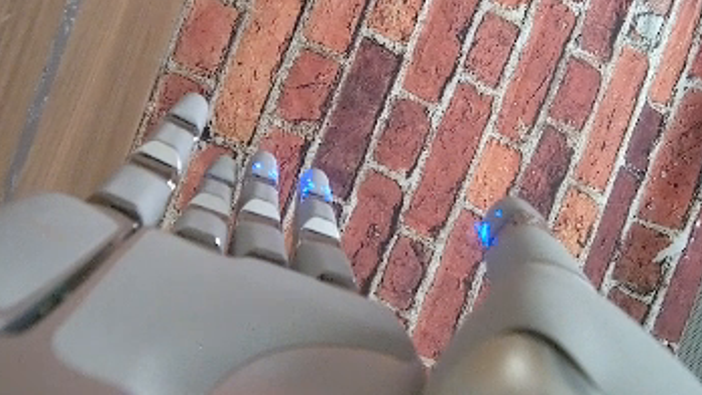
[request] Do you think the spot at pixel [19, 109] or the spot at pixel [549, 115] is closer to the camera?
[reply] The spot at pixel [19, 109].
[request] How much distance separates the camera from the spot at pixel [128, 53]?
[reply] Roughly 385 mm.
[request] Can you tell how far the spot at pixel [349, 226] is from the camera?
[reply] Roughly 578 mm.
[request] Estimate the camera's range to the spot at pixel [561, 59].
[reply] Roughly 620 mm.
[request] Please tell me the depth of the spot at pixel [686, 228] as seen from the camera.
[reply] Roughly 691 mm.
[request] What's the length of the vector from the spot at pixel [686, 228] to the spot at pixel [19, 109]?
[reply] Roughly 806 mm.
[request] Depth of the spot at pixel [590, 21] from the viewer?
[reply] Roughly 624 mm.
